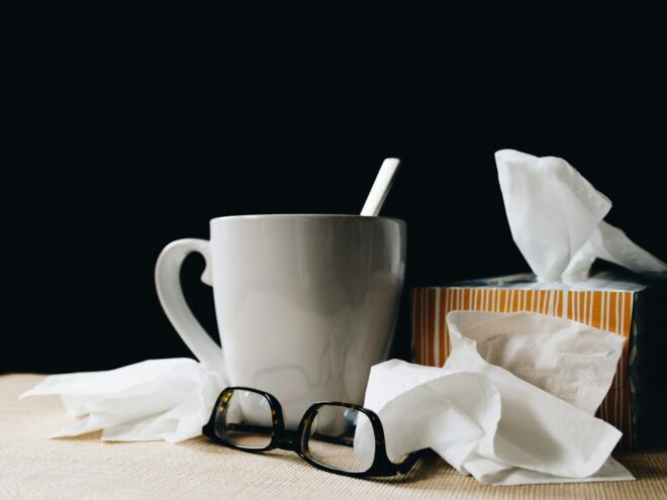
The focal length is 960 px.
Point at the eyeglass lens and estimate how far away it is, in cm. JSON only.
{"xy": [341, 438], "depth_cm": 46.7}
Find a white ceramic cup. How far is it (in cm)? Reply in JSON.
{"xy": [293, 301], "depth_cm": 46.9}
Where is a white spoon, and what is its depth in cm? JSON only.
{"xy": [380, 187], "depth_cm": 52.1}
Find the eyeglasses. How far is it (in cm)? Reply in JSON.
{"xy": [313, 433], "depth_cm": 47.8}
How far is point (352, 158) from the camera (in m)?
0.625
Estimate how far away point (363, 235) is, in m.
0.473
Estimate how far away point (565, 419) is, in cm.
42.2
